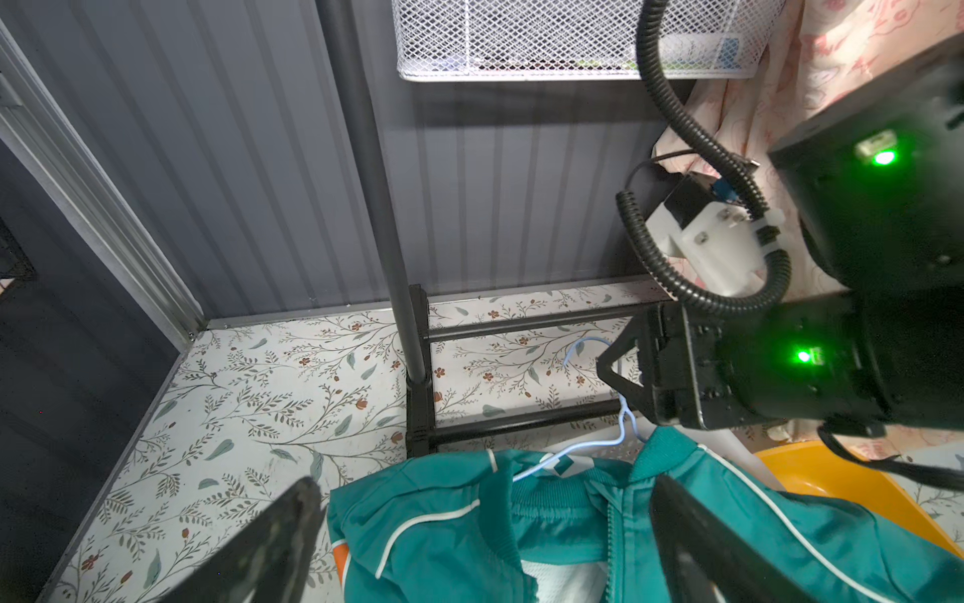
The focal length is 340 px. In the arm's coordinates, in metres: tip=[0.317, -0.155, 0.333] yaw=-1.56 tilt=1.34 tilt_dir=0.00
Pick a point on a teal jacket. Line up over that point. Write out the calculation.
Teal jacket: pixel (437, 524)
Spot straight below the gripper: below the image
Gap right in the image ≈ -0.027 m
Gap up in the image ≈ 0.046 m
Image right, in the arm's axes = (cos(yaw), sin(yaw)) = (cos(-1.56), sin(-1.56)) = (0.011, -1.000)
Image up, in the arm's axes = (-sin(yaw), cos(yaw)) = (1.000, 0.011)
Move = gap right * image right + gap up * image up = -0.027 * (0.011, -1.000) + 0.046 * (1.000, 0.011) = (0.046, 0.028) m
Goal = tip + move = (0.317, -0.155) + (0.046, 0.028) = (0.363, -0.127) m
Distance to move = sqrt(0.046^2 + 0.028^2) = 0.054 m
Lined up to begin with (within 0.02 m)? 0.054 >= 0.02, so no
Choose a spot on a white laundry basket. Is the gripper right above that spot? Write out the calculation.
White laundry basket: pixel (463, 40)
Spot straight below the gripper: below the image
Gap right in the image ≈ -0.016 m
Gap up in the image ≈ 0.343 m
Image right, in the arm's axes = (cos(yaw), sin(yaw)) = (cos(-1.56), sin(-1.56)) = (0.011, -1.000)
Image up, in the arm's axes = (-sin(yaw), cos(yaw)) = (1.000, 0.011)
Move = gap right * image right + gap up * image up = -0.016 * (0.011, -1.000) + 0.343 * (1.000, 0.011) = (0.343, 0.020) m
Goal = tip + move = (0.317, -0.155) + (0.343, 0.020) = (0.660, -0.135) m
Distance to move = sqrt(0.343^2 + 0.020^2) = 0.344 m
Lined up (within 0.02 m)? 0.344 >= 0.02, so no
